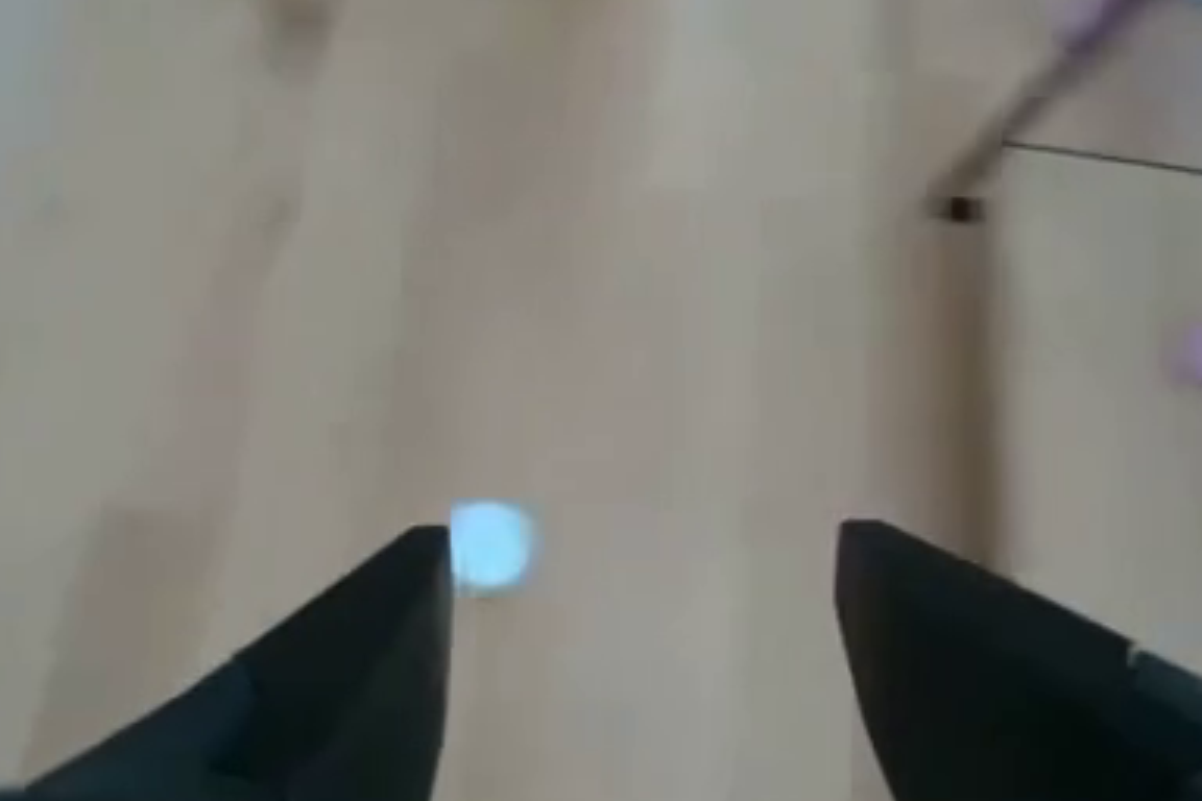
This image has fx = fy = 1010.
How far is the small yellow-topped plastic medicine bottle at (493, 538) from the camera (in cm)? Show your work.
Actual span ≈ 2.8 cm
Edges: (493, 502), (493, 592)
Apparent span = 592 - 502 = 90 px
Depth = focal length · actual span / apparent span = 1010 · 2.8 / 90 = 31.4 cm
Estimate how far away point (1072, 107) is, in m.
0.458
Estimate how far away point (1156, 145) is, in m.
0.457
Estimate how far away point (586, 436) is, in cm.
38.7
